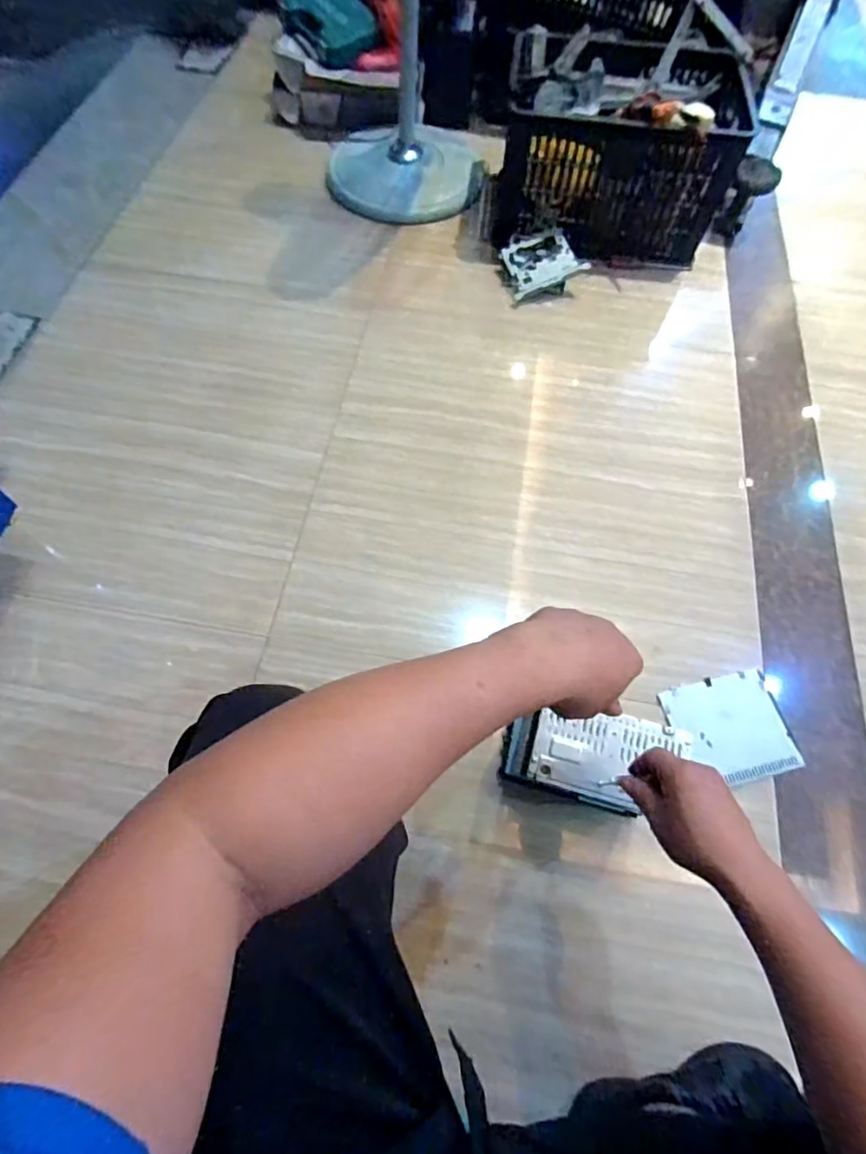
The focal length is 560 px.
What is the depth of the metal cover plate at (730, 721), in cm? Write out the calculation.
Edge pixels: (708, 678), (747, 785)
Physical size ≈ 17.6 cm
Size in pixels = √((747 - 708)² + (785 - 678)²) = 114 px
Depth = focal length · physical size / size in pixels = 560 · 17.6 / 114 = 86.5 cm
